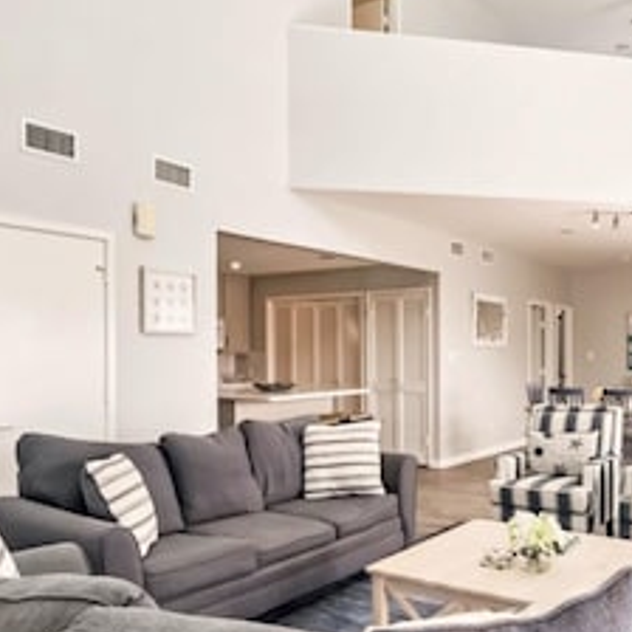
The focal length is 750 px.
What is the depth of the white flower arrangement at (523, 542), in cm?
297.9
